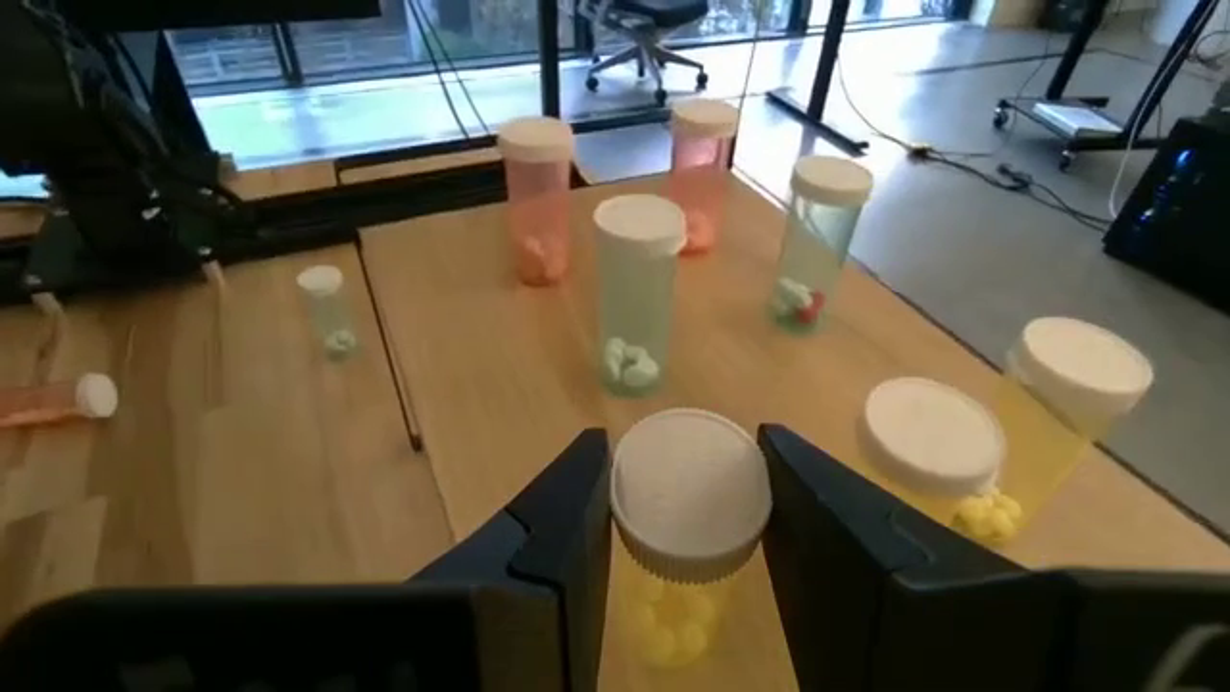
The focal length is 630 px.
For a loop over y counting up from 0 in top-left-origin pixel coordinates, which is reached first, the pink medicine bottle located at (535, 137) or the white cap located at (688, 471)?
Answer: The pink medicine bottle.
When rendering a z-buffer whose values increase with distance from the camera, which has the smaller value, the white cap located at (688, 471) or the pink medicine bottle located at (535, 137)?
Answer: The white cap.
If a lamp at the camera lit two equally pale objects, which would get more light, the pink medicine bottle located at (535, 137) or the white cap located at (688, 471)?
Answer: The white cap.
